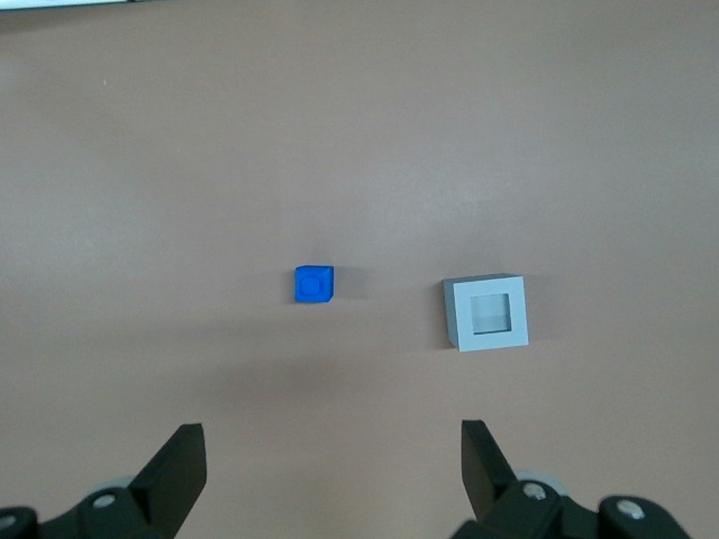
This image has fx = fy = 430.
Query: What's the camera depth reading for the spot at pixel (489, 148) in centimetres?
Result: Close to 62.8 centimetres.
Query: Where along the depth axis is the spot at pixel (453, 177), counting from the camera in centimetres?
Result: Around 63.1 centimetres.
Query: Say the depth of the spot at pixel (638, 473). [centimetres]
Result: About 64.9 centimetres from the camera.
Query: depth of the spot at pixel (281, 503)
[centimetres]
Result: Estimated at 66.0 centimetres.
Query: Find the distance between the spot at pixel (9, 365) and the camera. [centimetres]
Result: It's 65.5 centimetres away.
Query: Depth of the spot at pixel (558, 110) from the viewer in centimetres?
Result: Depth: 62.3 centimetres.
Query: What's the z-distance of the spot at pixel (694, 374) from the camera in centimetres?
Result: Roughly 64.0 centimetres.
